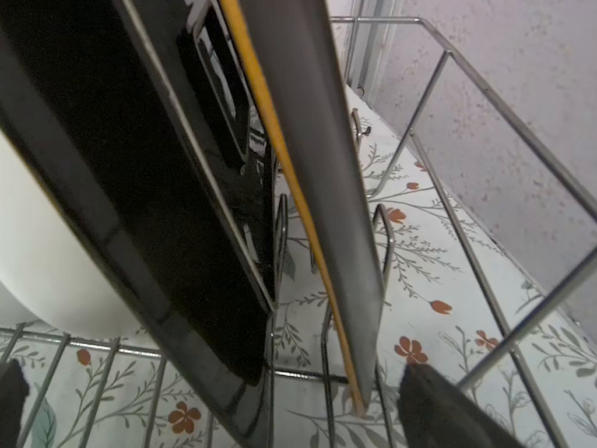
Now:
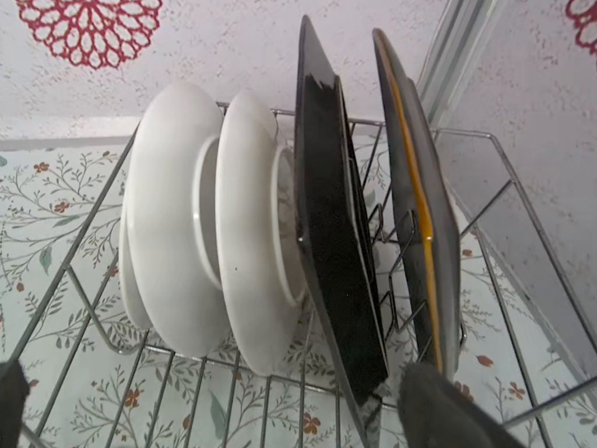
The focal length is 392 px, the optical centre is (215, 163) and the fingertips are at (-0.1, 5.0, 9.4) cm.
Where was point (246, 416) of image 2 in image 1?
[85, 418]
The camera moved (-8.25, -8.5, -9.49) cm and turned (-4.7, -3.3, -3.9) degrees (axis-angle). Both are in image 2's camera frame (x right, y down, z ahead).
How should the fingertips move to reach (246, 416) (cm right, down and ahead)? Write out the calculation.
Match in image 1: (85, 418)
Lens distortion: small
Without the rotation = (85, 418) rotated by (4.7, 3.3, 3.9) degrees = (100, 363)
Disparity in x = 100 − 246 = -146 px
Pixels from centre = 100 − 215 = -115 px
Depth = (focal length × move right − pixels from centre × move ahead) / disparity = (392 × (-8.25) − (-115) × (-9.49)) / (-146) = (-3234 − 1091.35) / (-146) = -4325.35 / (-146) = 29.6 cm
Right of the camera ≈ 2.3 cm
Down from the camera ≈ 17.9 cm
Offset = (right, down, depth) − fingertips = (2.3, 17.9, 29.6) − (-0.1, 5.0, 9.4) = (2.4, 12.9, 20.2) cm
Would the fingertips close on that exact spot? no
